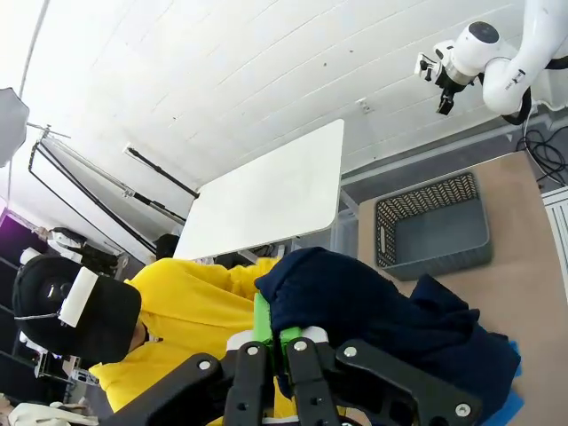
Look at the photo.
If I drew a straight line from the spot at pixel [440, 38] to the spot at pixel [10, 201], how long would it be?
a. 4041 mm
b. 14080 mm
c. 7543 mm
c. 7543 mm
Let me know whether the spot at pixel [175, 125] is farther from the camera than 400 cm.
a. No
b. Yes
a. No
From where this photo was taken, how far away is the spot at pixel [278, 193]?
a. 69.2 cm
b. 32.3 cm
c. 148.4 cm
c. 148.4 cm
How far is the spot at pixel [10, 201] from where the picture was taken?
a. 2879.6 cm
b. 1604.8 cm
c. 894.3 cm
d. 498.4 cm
d. 498.4 cm
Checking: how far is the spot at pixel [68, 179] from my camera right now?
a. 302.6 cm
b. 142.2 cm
a. 302.6 cm
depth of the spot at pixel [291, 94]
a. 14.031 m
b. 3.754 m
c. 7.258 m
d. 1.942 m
d. 1.942 m
